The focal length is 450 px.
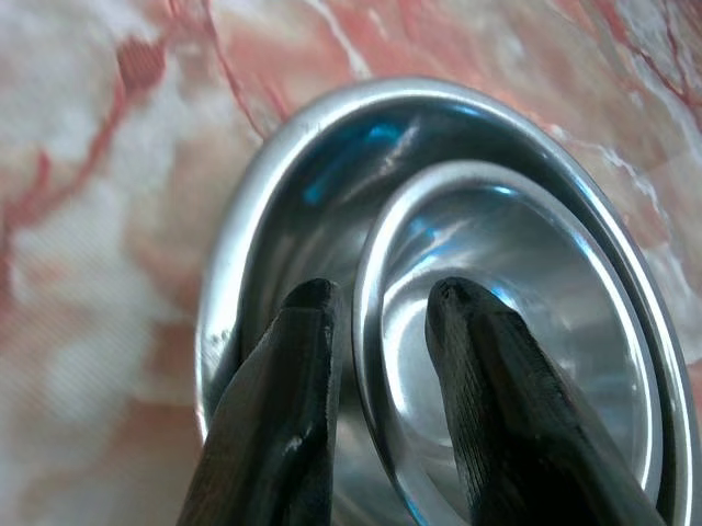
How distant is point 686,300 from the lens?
282 millimetres

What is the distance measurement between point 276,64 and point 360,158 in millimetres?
67

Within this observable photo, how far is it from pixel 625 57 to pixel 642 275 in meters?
0.301

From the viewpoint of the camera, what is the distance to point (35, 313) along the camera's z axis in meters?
0.108

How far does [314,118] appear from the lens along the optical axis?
121 mm

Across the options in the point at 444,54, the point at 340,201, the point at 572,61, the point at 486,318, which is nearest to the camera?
the point at 486,318

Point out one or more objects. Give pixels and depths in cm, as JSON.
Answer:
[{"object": "inner bowl", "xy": [581, 340], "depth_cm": 16.5}]

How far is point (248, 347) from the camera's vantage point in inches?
3.87

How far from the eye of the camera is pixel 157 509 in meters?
0.106

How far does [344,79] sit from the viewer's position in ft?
0.630

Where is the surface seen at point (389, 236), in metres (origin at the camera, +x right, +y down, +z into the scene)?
(0.008, -0.007, 0.106)

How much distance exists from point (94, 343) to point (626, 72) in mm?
427

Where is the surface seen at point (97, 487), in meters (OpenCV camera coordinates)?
(-0.060, 0.051, 0.102)

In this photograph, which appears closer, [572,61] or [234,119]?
[234,119]

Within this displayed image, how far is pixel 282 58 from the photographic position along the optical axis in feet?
0.582

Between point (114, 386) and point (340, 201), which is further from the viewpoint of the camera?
point (340, 201)

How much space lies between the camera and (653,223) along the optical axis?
0.971 ft

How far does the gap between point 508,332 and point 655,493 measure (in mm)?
116
